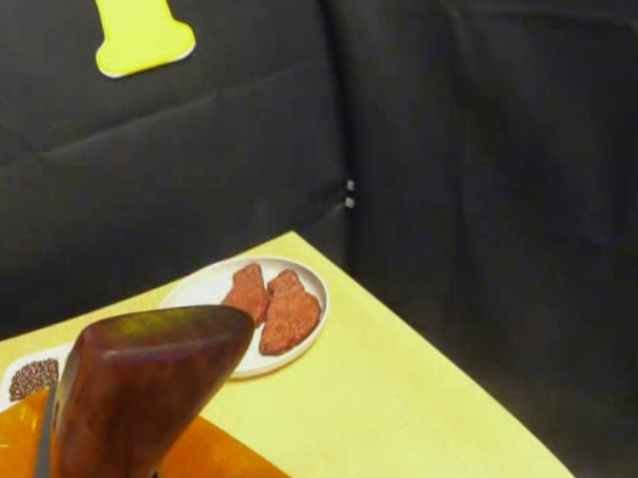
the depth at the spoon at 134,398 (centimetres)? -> 6.2 centimetres
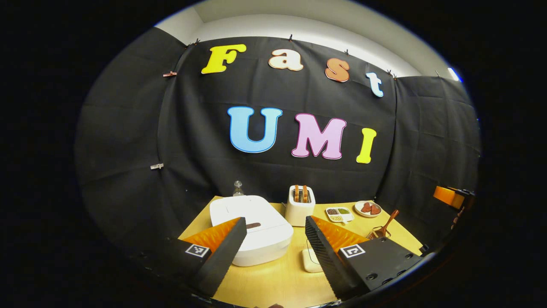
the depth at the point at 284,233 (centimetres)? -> 32.8 centimetres
